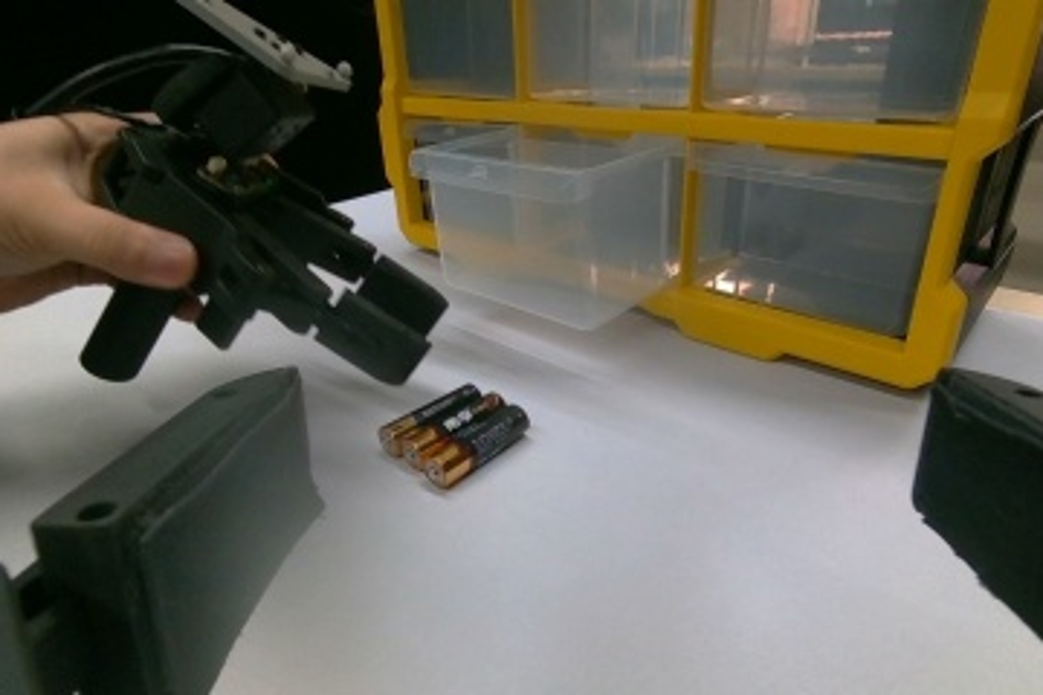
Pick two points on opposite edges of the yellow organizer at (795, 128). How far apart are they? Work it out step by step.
Actual span ≈ 39.8 cm
Opposite edges: (395, 194), (1015, 194)
Span in pixels = 1015 − 395 = 620 px
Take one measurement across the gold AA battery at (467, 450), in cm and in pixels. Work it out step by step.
Actual span ≈ 4.9 cm
Opposite edges: (427, 476), (525, 414)
Span in pixels = √((525 − 427)² + (476 − 414)²) = 116 px
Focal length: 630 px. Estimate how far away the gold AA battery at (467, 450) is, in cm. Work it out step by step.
Depth = focal length × actual span / span in pixels = 630 × 4.9 / 116 = 26.6 cm
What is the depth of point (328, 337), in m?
0.244
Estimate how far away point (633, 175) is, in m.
0.295
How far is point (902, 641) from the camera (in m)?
0.175
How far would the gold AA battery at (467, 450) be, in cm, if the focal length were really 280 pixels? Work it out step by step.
Depth = focal length × actual span / span in pixels = 280 × 4.9 / 116 = 11.8 cm
